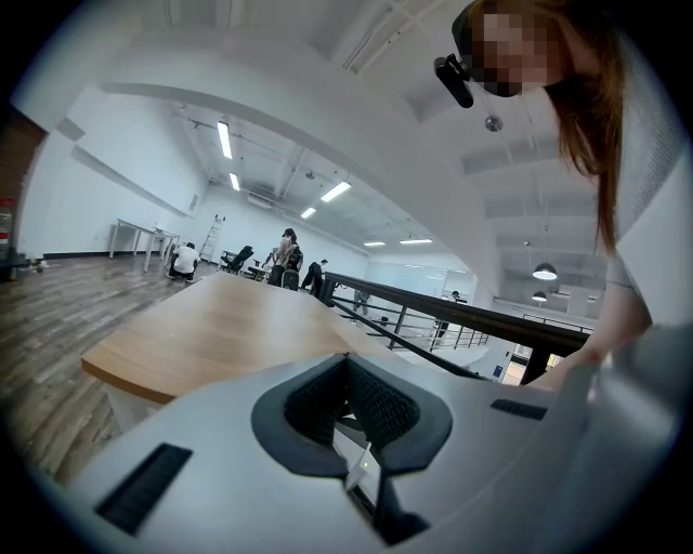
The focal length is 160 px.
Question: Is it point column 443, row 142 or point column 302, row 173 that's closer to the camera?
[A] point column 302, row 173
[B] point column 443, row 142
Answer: B

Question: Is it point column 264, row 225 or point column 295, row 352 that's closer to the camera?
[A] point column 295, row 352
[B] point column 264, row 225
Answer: A

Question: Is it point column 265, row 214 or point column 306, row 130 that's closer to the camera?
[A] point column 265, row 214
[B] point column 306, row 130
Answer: B

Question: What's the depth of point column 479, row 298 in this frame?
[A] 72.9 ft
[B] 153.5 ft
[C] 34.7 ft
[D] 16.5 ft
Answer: D

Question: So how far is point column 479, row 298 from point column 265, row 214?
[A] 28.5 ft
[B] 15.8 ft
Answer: A

